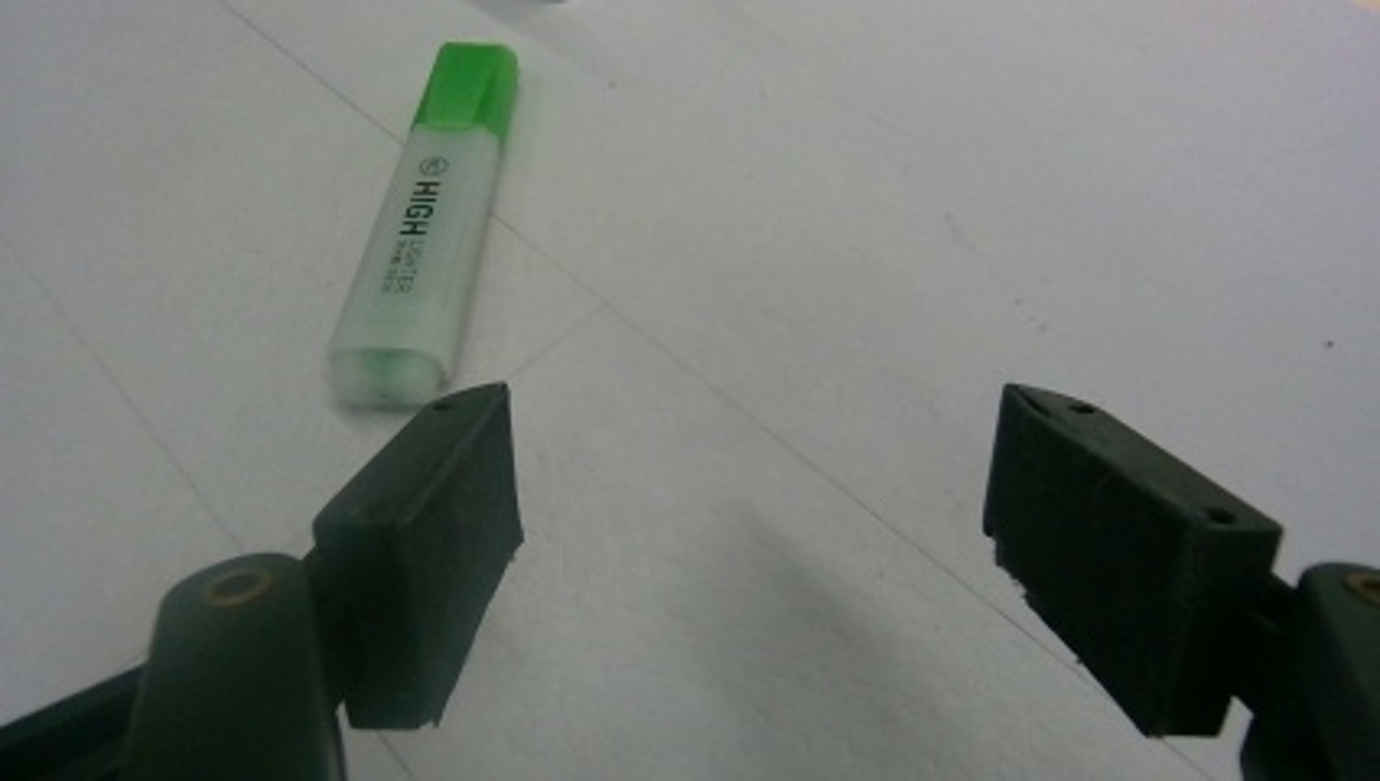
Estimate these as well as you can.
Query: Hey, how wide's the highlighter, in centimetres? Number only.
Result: 2.5
